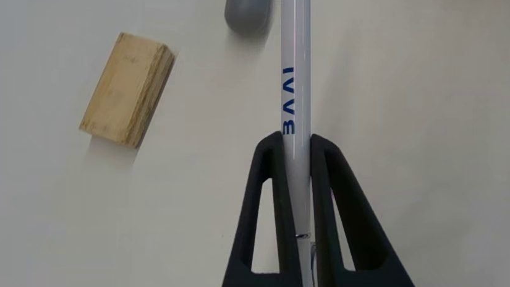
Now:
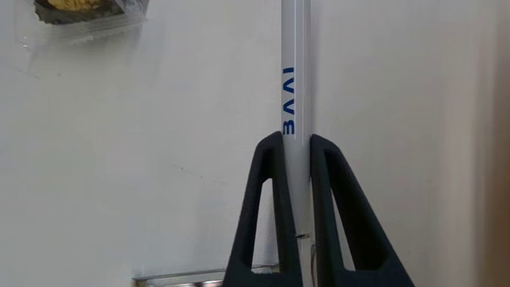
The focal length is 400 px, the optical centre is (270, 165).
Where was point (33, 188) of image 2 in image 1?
out of view
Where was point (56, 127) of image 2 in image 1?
out of view
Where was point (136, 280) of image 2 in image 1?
out of view
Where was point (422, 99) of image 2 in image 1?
out of view
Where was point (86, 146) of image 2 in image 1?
out of view
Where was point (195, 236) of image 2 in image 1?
out of view
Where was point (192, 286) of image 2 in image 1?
out of view
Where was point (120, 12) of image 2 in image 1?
out of view
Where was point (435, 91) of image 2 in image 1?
out of view
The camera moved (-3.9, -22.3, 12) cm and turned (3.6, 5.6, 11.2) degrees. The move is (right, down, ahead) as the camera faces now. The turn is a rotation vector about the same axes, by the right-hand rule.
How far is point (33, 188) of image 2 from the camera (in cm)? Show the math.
Match in image 1: out of view, so can't triangulate
Estimated depth ≈ 16.4 cm
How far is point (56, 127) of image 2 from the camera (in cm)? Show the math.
Match in image 1: out of view, so can't triangulate
Estimated depth ≈ 16.9 cm
